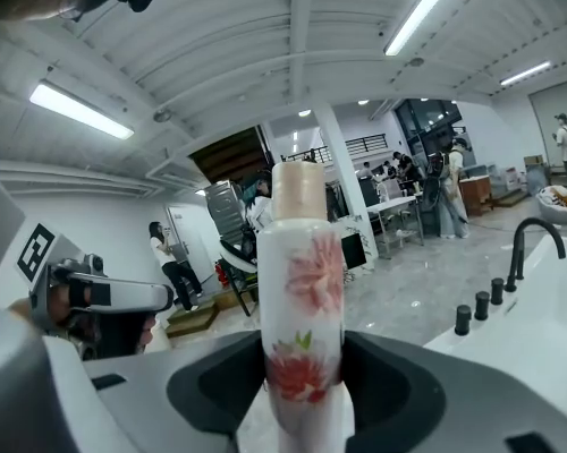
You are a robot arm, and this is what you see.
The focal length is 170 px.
Question: which one is more distant the point at (388, 247) or the bottle at pixel (303, 299)
Answer: the point at (388, 247)

Question: Find which of the point at (235, 94) and the point at (152, 273) lies farther from the camera.
Answer: the point at (152, 273)

Question: Is the point at (145, 271) more than 2 m from where the picture was taken? Return a boolean.
Answer: true

Question: what is distance of the point at (441, 254) to the camera
Answer: 1.68 m

Question: From the point at (388, 247), how far is the bottle at pixel (303, 299)?
Answer: 2.66 m

Question: Quick one: depth of the point at (425, 239)?
Answer: 2.32 m

